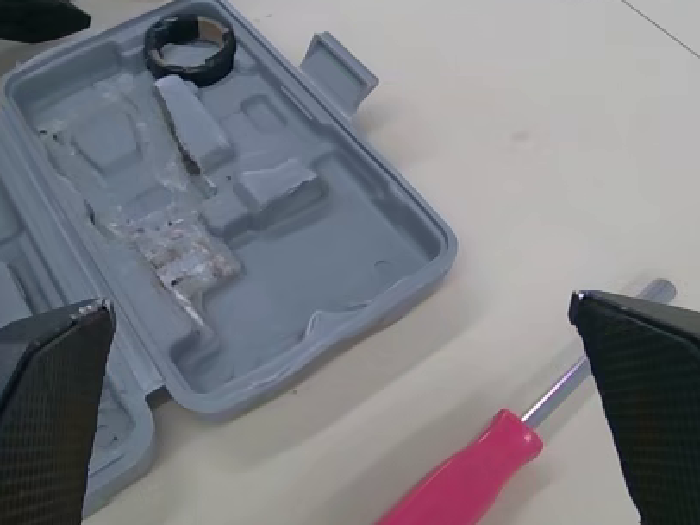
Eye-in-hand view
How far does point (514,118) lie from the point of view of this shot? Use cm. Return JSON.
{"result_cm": 32.0}
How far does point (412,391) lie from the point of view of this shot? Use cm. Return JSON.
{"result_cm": 24.6}
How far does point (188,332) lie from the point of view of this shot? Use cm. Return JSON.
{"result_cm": 23.6}
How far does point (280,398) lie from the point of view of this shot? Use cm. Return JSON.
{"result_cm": 24.3}
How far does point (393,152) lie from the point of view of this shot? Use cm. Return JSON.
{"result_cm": 30.7}
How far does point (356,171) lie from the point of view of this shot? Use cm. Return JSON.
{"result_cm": 28.5}
